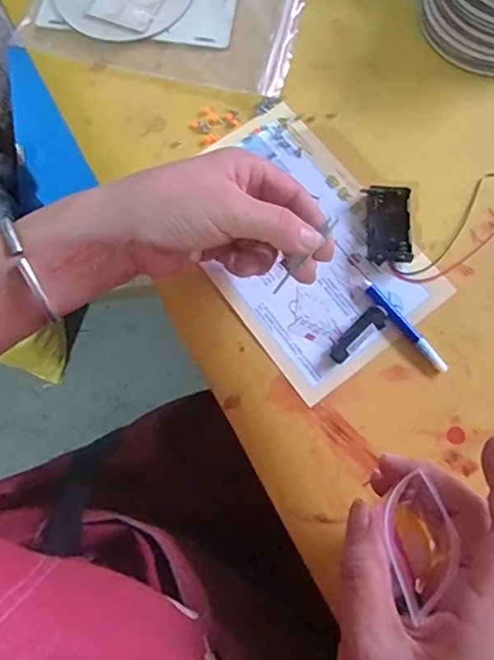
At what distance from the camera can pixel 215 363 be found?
402mm

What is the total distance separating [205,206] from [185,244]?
0.084ft

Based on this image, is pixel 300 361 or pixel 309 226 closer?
pixel 309 226

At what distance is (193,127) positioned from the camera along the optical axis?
0.442 m

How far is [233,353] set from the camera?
1.311ft

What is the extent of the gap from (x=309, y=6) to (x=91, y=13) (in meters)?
0.190

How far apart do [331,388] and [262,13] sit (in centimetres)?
32.6

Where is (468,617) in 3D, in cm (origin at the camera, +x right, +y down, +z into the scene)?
(9.7, 12.5, 25.3)

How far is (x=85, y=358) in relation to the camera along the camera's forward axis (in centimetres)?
117.3

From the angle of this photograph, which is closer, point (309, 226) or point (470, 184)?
point (309, 226)

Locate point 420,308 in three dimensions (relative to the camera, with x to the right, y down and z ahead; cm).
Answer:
(12.6, -1.6, 40.0)

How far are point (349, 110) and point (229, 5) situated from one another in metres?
0.150

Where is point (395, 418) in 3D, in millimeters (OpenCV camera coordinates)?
(102, 59, 386)

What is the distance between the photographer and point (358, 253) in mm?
413

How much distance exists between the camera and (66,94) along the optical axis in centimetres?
45.6

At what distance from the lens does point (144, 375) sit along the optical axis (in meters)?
1.183

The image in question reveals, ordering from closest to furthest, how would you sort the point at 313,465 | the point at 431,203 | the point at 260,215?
the point at 260,215 < the point at 313,465 < the point at 431,203

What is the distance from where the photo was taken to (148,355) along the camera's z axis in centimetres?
119.6

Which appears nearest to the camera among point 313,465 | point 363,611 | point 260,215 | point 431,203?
point 363,611

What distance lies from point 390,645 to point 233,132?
1.177 feet

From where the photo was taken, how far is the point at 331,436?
38.3 cm

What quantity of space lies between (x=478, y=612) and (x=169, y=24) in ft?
1.543

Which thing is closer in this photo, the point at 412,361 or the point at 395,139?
the point at 412,361
